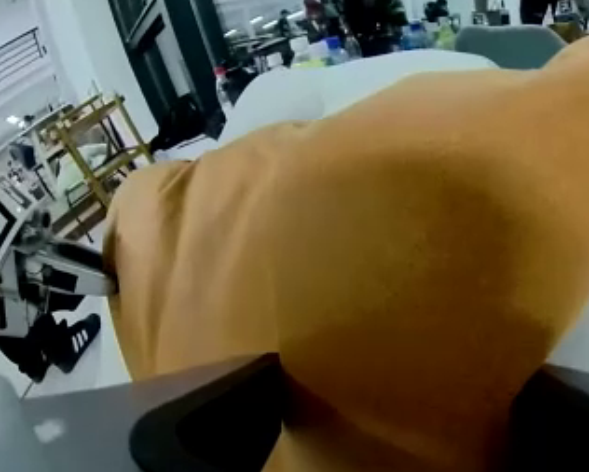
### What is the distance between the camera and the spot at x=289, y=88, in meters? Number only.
0.332

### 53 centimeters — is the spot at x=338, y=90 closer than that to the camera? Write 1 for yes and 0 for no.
1

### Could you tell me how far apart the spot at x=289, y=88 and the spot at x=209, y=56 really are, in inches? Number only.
47.9

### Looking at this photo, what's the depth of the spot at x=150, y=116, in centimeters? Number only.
204.9

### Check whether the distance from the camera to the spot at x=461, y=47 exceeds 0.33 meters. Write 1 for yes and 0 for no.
1

